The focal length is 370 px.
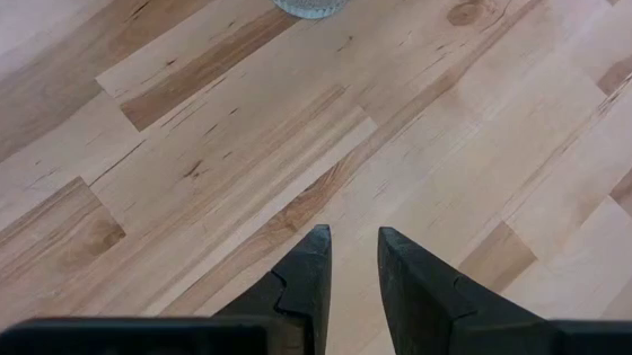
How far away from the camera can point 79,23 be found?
226mm

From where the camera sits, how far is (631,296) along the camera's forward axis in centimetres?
21.9

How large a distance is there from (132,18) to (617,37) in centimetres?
33.9

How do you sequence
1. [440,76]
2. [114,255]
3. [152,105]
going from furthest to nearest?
[440,76]
[152,105]
[114,255]

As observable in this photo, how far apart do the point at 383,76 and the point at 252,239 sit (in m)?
0.132

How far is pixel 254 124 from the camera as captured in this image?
0.222 metres

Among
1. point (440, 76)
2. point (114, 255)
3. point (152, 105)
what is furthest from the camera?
point (440, 76)

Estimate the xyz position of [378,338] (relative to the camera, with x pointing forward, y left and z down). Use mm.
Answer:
(202, -35, 90)

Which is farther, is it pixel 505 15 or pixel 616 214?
pixel 505 15

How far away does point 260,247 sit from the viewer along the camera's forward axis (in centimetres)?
20.7

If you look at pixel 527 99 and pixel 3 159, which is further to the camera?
pixel 527 99

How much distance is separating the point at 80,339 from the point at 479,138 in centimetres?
24.1

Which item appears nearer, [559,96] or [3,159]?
[3,159]

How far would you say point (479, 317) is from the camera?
5.7 centimetres

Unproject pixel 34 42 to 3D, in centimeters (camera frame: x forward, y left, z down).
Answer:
(22.1, 16.8, -8.1)

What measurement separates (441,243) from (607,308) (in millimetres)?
111

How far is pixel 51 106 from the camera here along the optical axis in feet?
0.700

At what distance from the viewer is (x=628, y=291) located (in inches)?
8.66

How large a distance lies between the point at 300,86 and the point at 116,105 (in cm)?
10.9

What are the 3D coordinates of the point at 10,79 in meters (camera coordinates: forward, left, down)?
(0.215, 0.176, -0.057)

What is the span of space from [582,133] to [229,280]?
0.815 feet

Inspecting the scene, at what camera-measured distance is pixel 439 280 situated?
0.233 ft

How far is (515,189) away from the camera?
9.01 inches
